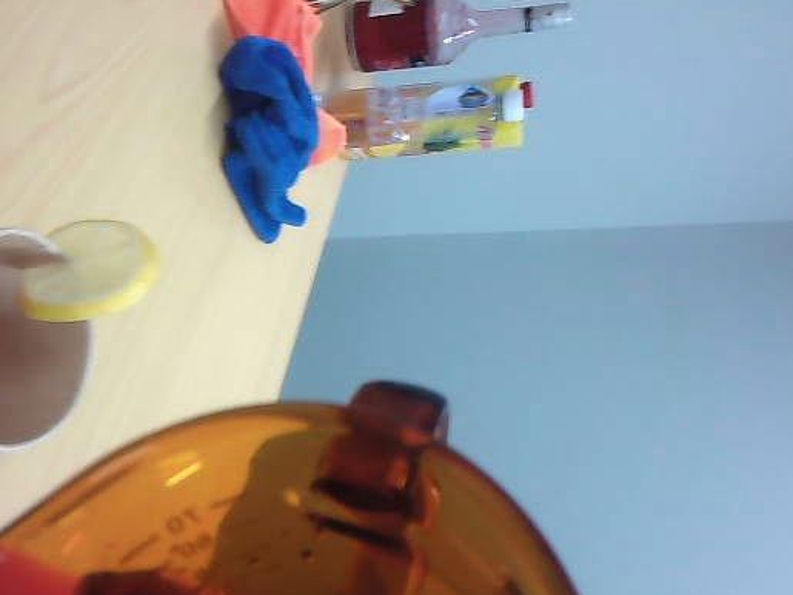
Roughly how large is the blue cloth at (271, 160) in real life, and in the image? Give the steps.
Actual size ≈ 17.4 cm
Endpoints: (267, 38), (274, 240)
Size in the image = √((274 − 267)² + (240 − 38)²) = 202 px
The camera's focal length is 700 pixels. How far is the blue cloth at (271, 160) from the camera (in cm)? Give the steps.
Distance from the camera = focal length × actual size / size in the image = 700 × 17.4 / 202 = 60.3 cm
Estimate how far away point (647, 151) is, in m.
2.098
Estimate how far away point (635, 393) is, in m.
1.939
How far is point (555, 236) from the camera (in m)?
2.397
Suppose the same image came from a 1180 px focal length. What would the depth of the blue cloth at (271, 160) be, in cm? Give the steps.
Distance from the camera = focal length × actual size / size in the image = 1180 × 17.4 / 202 = 101.6 cm
